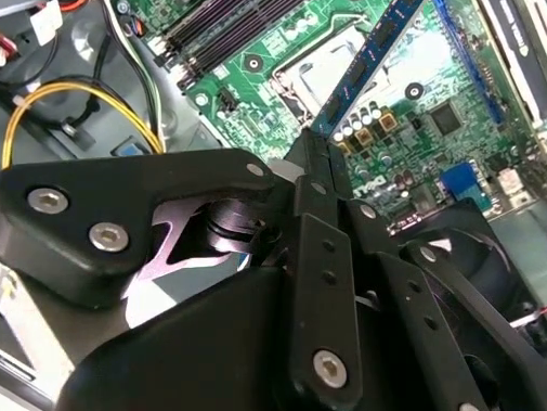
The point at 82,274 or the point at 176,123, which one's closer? the point at 82,274
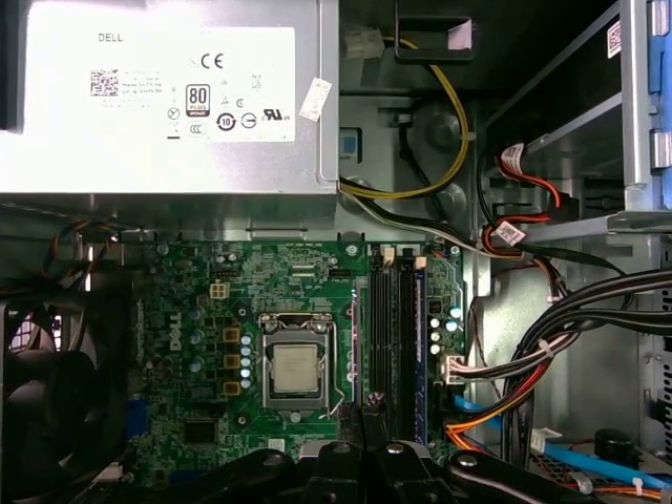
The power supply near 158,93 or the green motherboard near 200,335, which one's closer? the power supply
